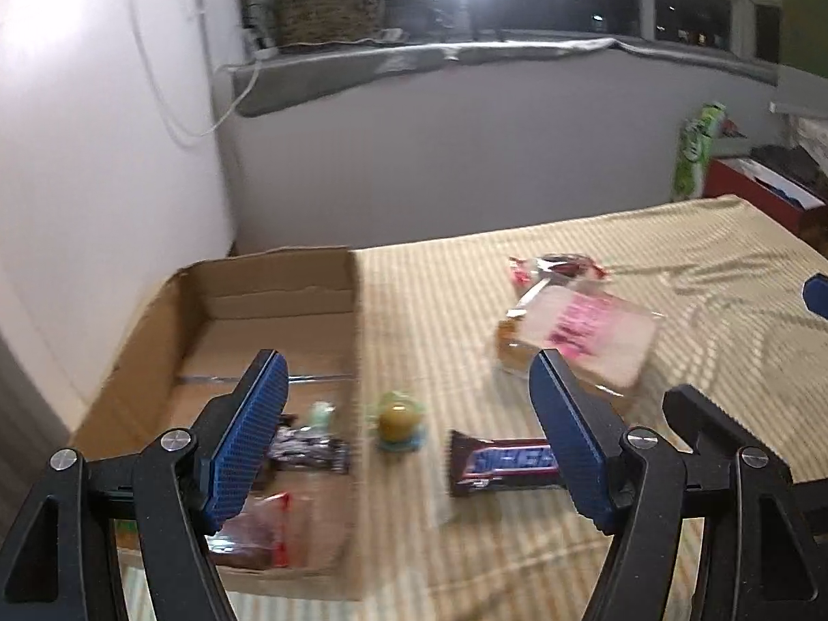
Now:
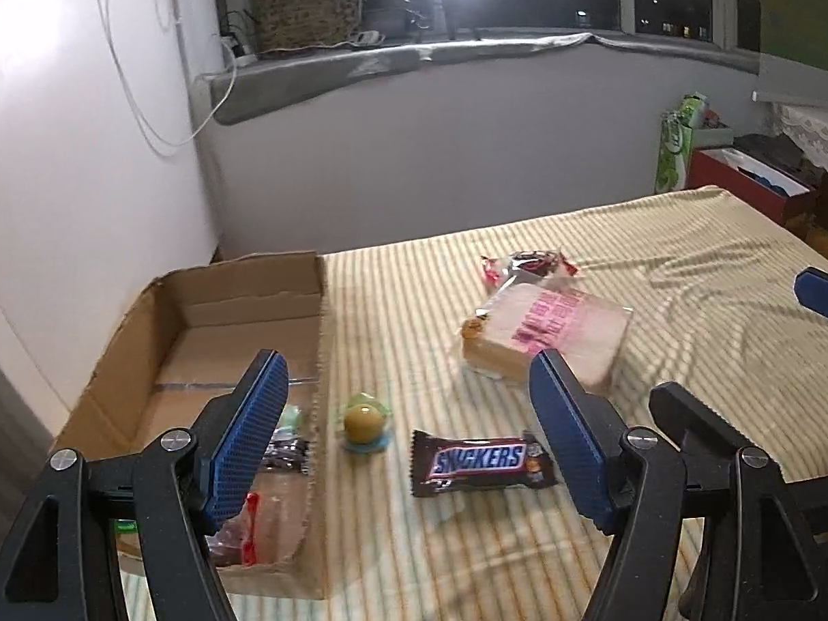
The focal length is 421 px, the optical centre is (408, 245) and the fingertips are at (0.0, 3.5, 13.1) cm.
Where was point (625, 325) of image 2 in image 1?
[654, 330]
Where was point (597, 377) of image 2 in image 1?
[628, 379]
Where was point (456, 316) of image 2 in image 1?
[486, 316]
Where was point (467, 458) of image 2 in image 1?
[503, 459]
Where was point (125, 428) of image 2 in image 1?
[146, 422]
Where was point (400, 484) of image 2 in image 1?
[435, 484]
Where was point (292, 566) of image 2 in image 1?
[334, 568]
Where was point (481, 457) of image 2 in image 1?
[517, 457]
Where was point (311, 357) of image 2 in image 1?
[343, 353]
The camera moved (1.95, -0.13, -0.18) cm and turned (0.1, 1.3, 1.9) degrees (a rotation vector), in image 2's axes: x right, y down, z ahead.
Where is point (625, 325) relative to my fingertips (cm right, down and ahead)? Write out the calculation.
In image 1: (654, 330)
Lens distortion: too large to triangulate
Estimated depth ≈ 26.4 cm
Right of the camera ≈ 15.3 cm
Down from the camera ≈ 5.6 cm
From the fingertips = (right, down, depth) - fingertips = (15.3, 5.6, 26.4) - (0.0, 3.5, 13.1) = (15.3, 2.1, 13.3) cm
Would closing now pinch that exact spot? no
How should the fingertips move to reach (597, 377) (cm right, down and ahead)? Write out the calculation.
In image 1: (628, 379)
Lens distortion: too large to triangulate
Estimated depth ≈ 23.5 cm
Right of the camera ≈ 11.9 cm
Down from the camera ≈ 8.2 cm
From the fingertips = (right, down, depth) - fingertips = (11.9, 8.2, 23.5) - (0.0, 3.5, 13.1) = (11.9, 4.7, 10.4) cm
Would closing now pinch that exact spot? no
